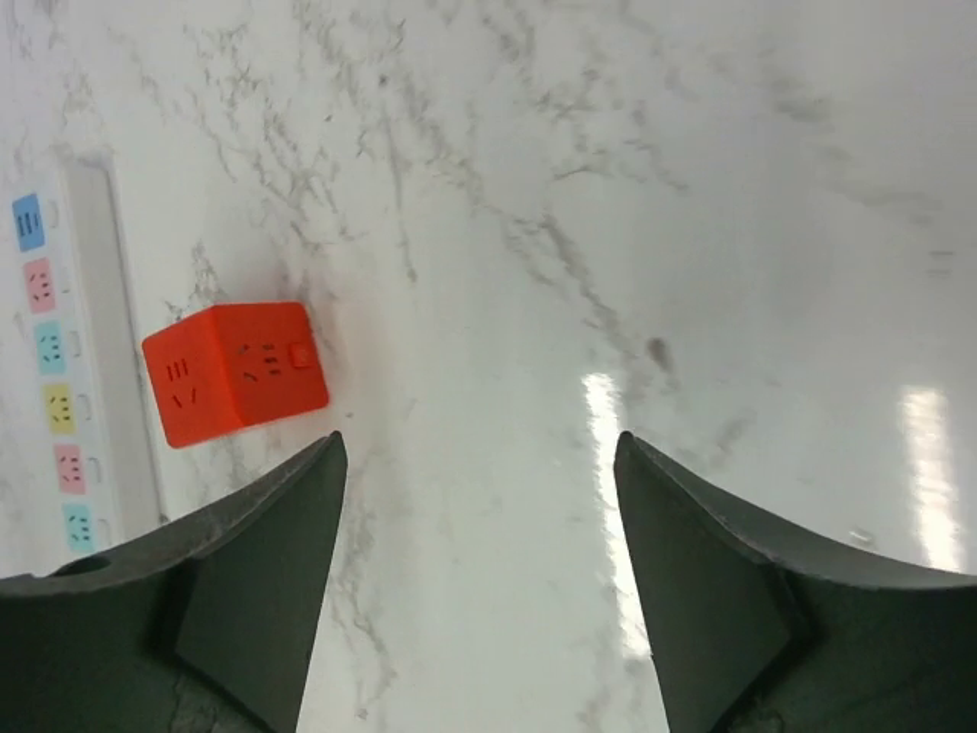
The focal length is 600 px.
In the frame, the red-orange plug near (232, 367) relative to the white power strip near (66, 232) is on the right.
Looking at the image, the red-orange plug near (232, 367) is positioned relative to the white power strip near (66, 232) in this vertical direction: down.
